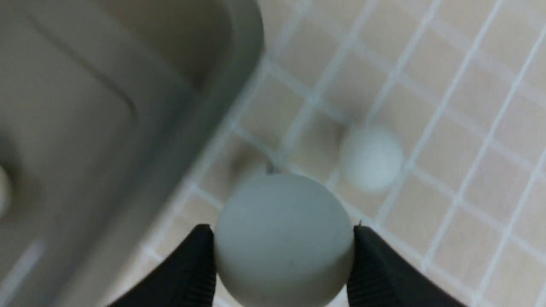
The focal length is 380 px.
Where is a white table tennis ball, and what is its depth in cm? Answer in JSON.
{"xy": [370, 152], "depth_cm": 25.1}
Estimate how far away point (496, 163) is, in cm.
28.7
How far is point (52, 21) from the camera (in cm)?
25.3
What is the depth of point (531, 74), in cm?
30.6
